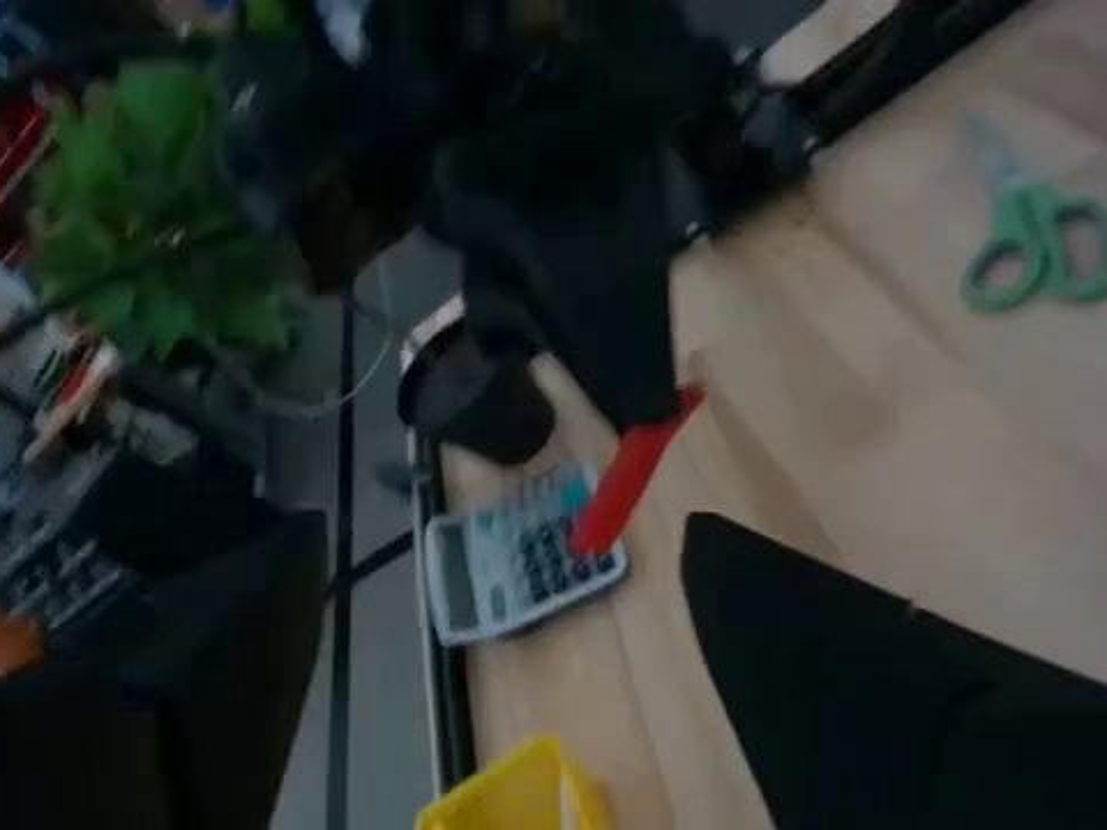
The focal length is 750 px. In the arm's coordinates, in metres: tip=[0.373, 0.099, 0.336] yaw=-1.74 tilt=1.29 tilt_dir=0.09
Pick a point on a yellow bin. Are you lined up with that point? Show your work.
Yellow bin: at (533, 794)
Spot straight below the gripper: below the image
Offset right in the image ~ -0.229 m
Offset up in the image ~ 0.115 m
Image right, in the arm's axes = (cos(yaw), sin(yaw)) = (cos(-1.74), sin(-1.74)) = (-0.168, -0.986)
Image up, in the arm's axes = (-sin(yaw), cos(yaw)) = (0.986, -0.168)
Move = offset right * image right + offset up * image up = -0.229 * (-0.168, -0.986) + 0.115 * (0.986, -0.168) = (0.152, 0.206) m
Target = tip + move = (0.373, 0.099) + (0.152, 0.206) = (0.525, 0.305) m
Distance to move = sqrt(0.152**2 + 0.206**2) = 0.256 m
Lined up (within 0.02 m)? 0.256 >= 0.02, so no
